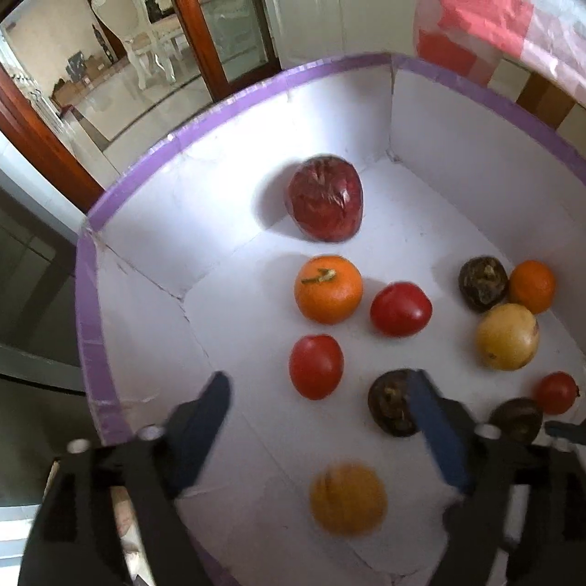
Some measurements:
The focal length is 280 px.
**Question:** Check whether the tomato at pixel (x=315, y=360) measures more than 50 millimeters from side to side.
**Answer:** no

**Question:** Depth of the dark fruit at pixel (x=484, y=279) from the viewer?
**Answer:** 17.0 centimeters

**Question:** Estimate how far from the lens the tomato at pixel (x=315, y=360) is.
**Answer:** 16.0 centimeters

